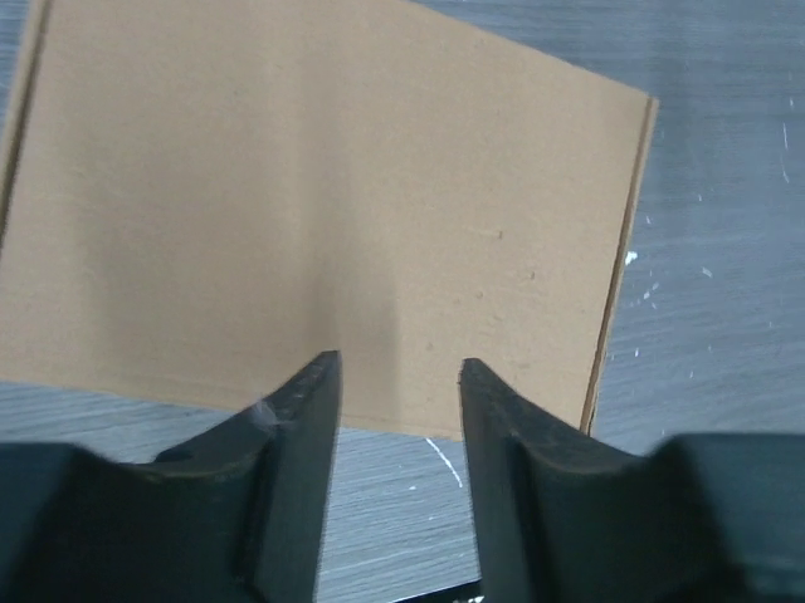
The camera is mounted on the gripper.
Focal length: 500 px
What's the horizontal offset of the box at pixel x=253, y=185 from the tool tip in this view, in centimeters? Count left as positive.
5.6

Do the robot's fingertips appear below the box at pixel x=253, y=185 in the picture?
yes

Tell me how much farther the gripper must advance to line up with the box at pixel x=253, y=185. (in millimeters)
75

